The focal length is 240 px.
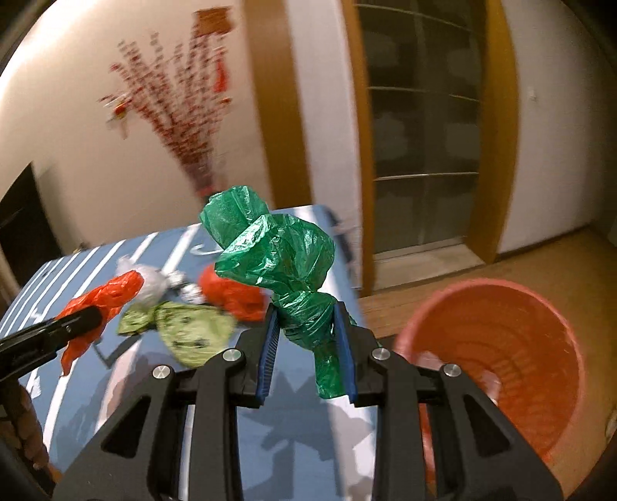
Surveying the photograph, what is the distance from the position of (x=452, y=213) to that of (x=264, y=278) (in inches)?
65.89

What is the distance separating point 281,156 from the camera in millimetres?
846

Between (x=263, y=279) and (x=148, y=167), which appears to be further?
(x=148, y=167)

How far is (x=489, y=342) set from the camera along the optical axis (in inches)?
11.37

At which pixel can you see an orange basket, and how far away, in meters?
(482, 283), 0.266 meters

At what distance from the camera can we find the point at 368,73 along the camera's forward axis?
92.3cm

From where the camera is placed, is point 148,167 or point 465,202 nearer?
point 148,167

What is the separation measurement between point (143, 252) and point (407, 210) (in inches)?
54.29

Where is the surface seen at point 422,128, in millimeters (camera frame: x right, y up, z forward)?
(645, 683, 1100)

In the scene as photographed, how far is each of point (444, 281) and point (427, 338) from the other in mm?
1230

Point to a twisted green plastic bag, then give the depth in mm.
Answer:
(274, 254), 112 mm

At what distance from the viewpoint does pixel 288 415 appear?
168mm

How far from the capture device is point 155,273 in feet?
0.963

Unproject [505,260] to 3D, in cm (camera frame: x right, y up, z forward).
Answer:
(148.6, -7.9, 133.1)

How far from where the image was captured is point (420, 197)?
1332 millimetres

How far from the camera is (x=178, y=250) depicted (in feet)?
1.422

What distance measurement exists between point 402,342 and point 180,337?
252 mm

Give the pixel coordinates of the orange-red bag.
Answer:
[104, 297]

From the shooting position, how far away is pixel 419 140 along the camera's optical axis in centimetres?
113.7

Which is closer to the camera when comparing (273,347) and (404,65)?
(273,347)
